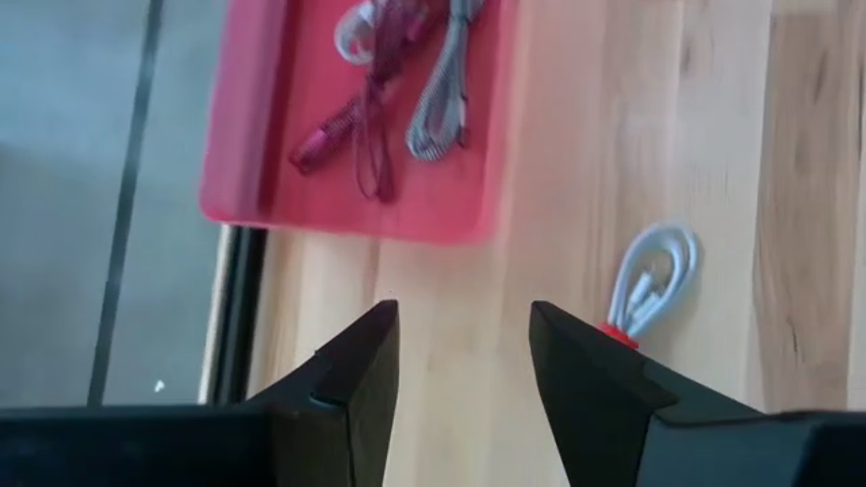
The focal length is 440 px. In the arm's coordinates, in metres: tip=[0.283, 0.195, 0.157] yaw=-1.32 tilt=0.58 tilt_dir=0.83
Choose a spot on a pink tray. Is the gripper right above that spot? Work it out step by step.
Pink tray: at (287, 81)
Where the gripper would land: (547, 312)
Error right in the picture ~ -0.185 m
Error up in the picture ~ 0.174 m
Picture right, in the arm's axes = (cos(yaw), sin(yaw)) = (cos(-1.32), sin(-1.32)) = (0.248, -0.969)
Picture up, in the arm's axes = (-sin(yaw), cos(yaw)) = (0.969, 0.248)
Move = error right * picture right + error up * picture up = -0.185 * (0.248, -0.969) + 0.174 * (0.969, 0.248) = (0.123, 0.222) m
Goal = tip + move = (0.283, 0.195) + (0.123, 0.222) = (0.406, 0.417) m
Distance to move = sqrt(0.123**2 + 0.222**2) = 0.254 m
Lined up (within 0.02 m)? 0.254 >= 0.02, so no
